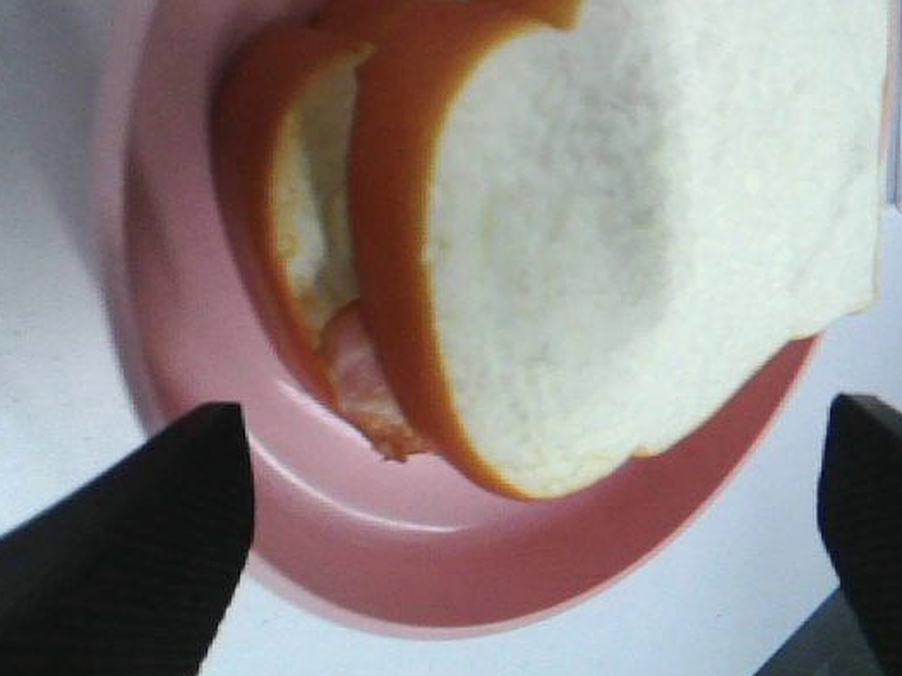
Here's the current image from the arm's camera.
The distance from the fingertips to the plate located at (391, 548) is 8.5 cm.
